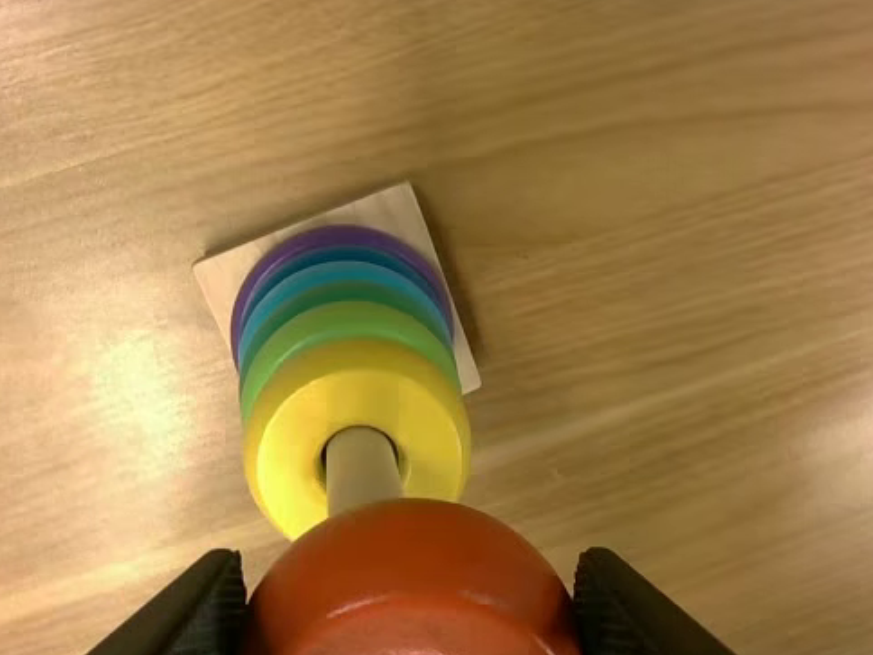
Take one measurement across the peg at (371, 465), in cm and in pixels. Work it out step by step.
True size ≈ 1.4 cm
Endpoints: (325, 475), (396, 461)
Size in pixels = sqrt((396 - 325)^2 + (475 - 461)^2) = 72 px
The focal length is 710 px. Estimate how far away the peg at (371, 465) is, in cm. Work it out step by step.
Distance = focal length * true size / size in pixels = 710 * 1.4 / 72 = 13.8 cm
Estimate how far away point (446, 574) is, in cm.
7.7
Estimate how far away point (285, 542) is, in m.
0.304
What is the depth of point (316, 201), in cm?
26.6
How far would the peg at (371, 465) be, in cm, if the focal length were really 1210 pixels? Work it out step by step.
Distance = focal length * true size / size in pixels = 1210 * 1.4 / 72 = 23.5 cm
